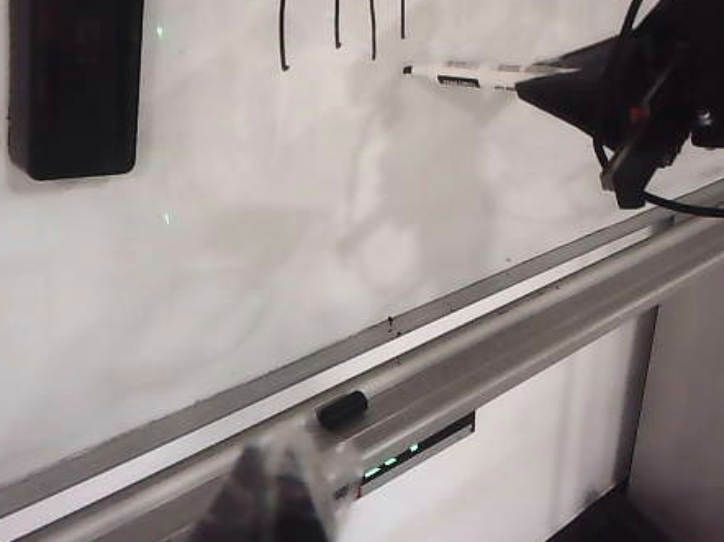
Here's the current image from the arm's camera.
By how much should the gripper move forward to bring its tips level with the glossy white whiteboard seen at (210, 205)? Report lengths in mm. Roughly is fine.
286 mm
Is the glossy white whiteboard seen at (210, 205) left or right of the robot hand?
left
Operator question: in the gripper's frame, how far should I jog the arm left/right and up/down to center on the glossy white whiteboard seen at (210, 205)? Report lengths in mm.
left by 63 mm, down by 135 mm
